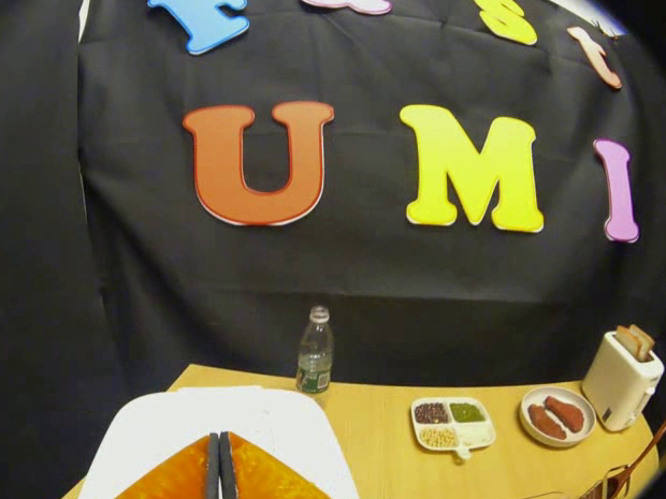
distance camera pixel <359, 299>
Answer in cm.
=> 67.0 centimetres
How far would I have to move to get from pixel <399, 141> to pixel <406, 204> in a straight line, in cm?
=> 14.5 centimetres
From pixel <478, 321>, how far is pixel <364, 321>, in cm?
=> 26.2 centimetres
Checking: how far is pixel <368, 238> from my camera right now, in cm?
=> 66.8 centimetres
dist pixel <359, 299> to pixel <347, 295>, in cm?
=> 2.6 centimetres
